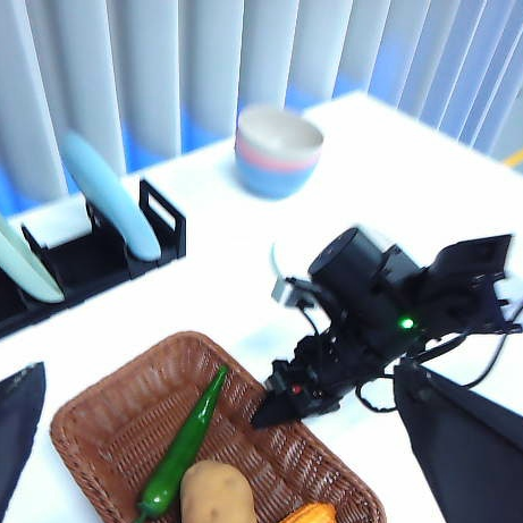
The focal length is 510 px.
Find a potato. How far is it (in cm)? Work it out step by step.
Pixel: (217, 496)
Edge pixels: (182, 502), (253, 502)
Size in pixels = 253 - 182 = 71 px
Actual size ≈ 6.4 cm
Distance = focal length * actual size / size in pixels = 510 * 6.4 / 71 = 46.0 cm
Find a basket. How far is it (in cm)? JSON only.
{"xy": [114, 431], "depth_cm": 56.0}
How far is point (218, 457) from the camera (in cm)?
54.7
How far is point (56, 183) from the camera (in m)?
0.851
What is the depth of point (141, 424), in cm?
57.1
